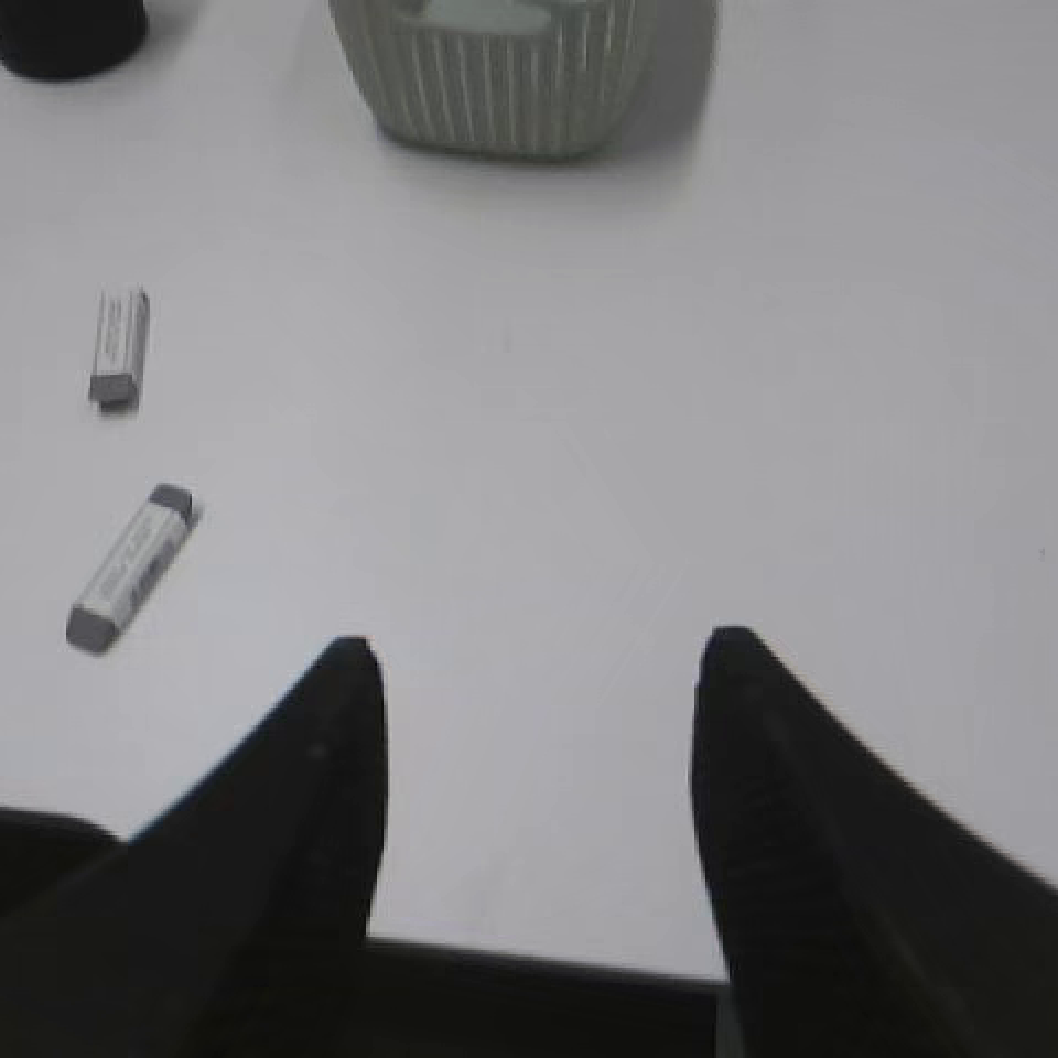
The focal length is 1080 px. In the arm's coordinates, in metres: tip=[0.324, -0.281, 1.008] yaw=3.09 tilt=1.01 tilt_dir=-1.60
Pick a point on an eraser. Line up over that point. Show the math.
Eraser: pixel (122, 331)
Spot straight below the gripper: (560, 1015)
Error right in the image ≈ -0.173 m
Error up in the image ≈ 0.255 m
Image right, in the arm's axes = (cos(yaw), sin(yaw)) = (cos(3.09), sin(3.09)) = (-0.999, 0.052)
Image up, in the arm's axes = (-sin(yaw), cos(yaw)) = (-0.052, -0.999)
Move = error right * image right + error up * image up = -0.173 * (-0.999, 0.052) + 0.255 * (-0.052, -0.999) = (0.160, -0.264) m
Target = tip + move = (0.324, -0.281) + (0.160, -0.264) = (0.484, -0.545) m
Length of the move = sqrt(0.160^2 + (-0.264)^2) = 0.309 m
Lined up to begin with (within 0.02 m)? 0.309 >= 0.02, so no
